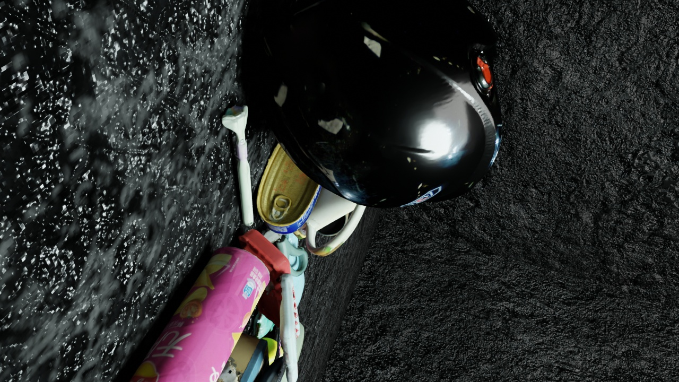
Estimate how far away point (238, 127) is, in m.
0.522
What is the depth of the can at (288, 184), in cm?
64.5
